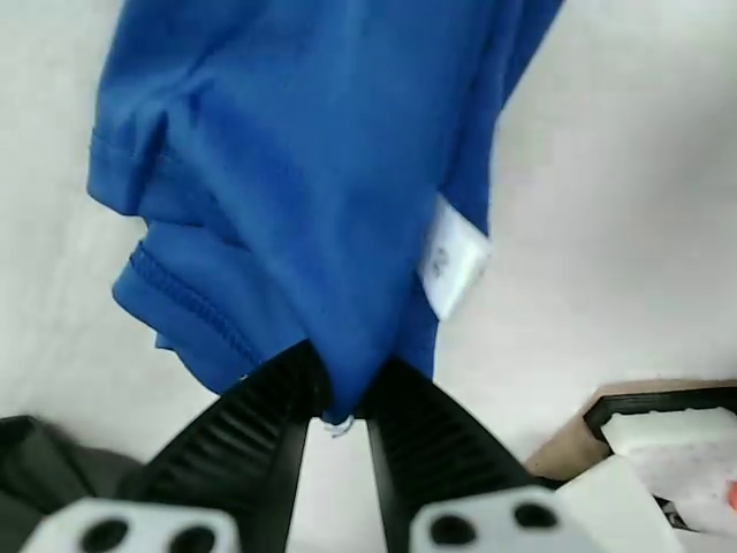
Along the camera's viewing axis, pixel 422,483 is 8.6 cm out.
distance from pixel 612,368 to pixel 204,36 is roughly 19.0 cm
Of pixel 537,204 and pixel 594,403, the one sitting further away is pixel 594,403.
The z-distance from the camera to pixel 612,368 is 21.2 cm.
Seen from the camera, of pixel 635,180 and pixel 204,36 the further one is pixel 635,180.
